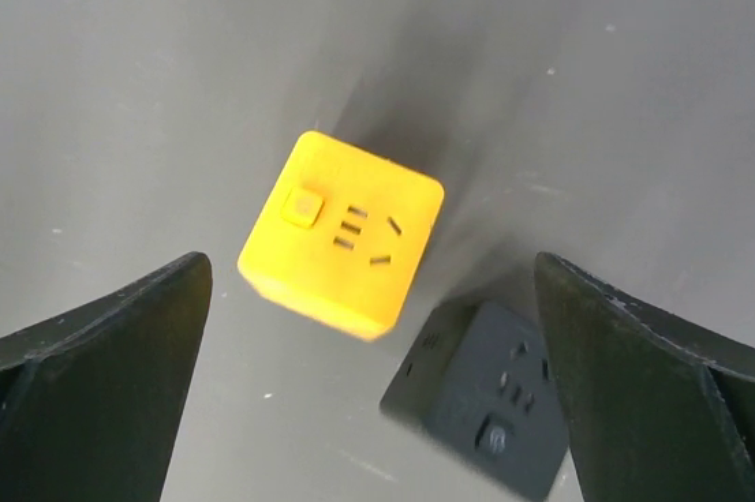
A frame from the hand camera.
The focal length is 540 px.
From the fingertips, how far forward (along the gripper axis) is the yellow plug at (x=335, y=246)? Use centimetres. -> Roughly 2.6 centimetres
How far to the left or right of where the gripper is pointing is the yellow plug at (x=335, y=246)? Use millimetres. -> 14 millimetres left
